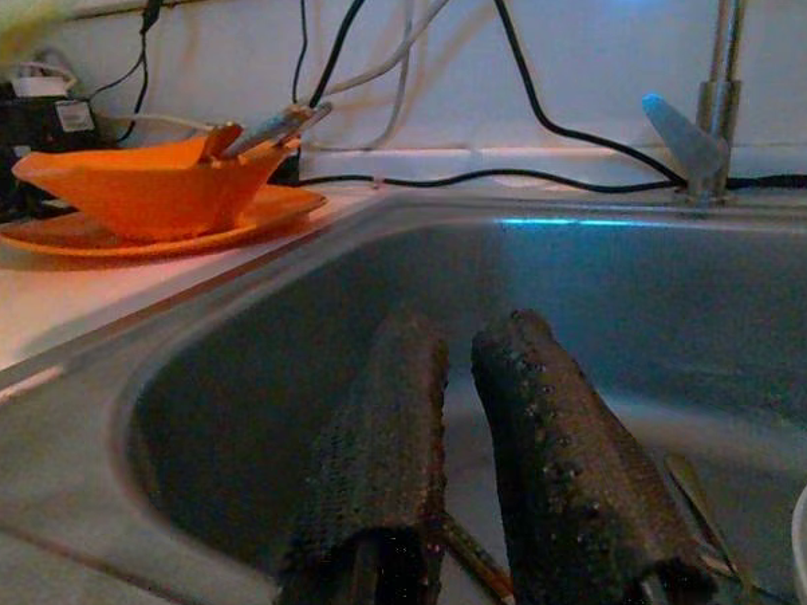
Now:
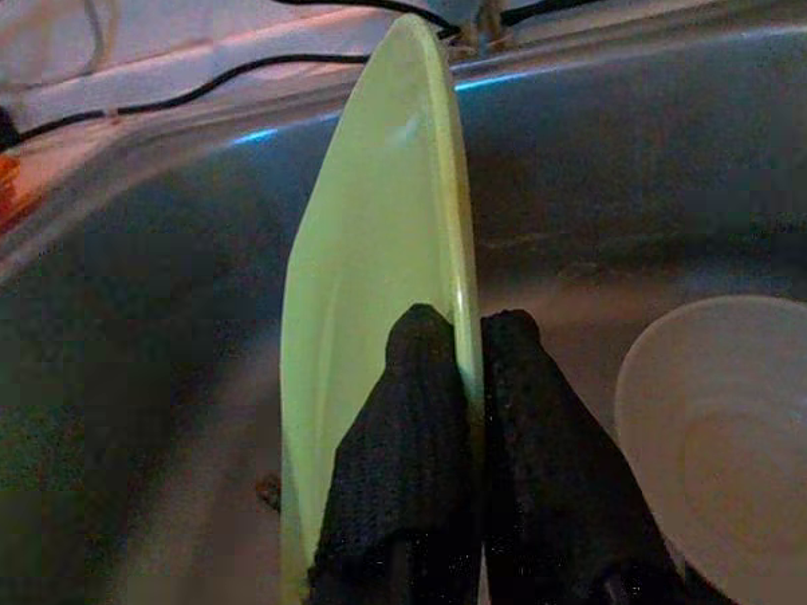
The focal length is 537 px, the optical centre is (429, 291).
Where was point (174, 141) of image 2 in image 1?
[429, 211]
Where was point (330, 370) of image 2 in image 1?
hidden
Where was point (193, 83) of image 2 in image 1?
[445, 174]
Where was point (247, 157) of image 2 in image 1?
[484, 236]
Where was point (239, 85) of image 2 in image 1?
[479, 183]
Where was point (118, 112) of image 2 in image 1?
[383, 181]
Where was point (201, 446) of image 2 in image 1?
hidden
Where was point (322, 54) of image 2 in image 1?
[558, 176]
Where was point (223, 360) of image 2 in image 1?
hidden
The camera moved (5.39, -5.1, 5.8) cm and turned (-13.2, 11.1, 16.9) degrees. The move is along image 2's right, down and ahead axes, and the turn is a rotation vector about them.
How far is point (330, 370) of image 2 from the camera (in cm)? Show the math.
Same point in image 1: hidden, so can't triangulate
Depth by eye ≈ 20.8 cm
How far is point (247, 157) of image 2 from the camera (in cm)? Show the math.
Same point in image 1: (484, 236)
Lens distortion: small
Without the rotation = (484, 236) rotated by (13.2, -11.1, -16.9) degrees = (342, 108)
Shift in x = 342 - 247 = 95 px
Pixels from centre = 342 - 429 = -87 px
Depth = (focal length * move right - pixels from centre * move ahead) / shift = (537 * 5.39 - (-87) * 5.8) / 95 = (2894.43 - (-504.6)) / 95 = 3399.03 / 95 = 35.8 cm
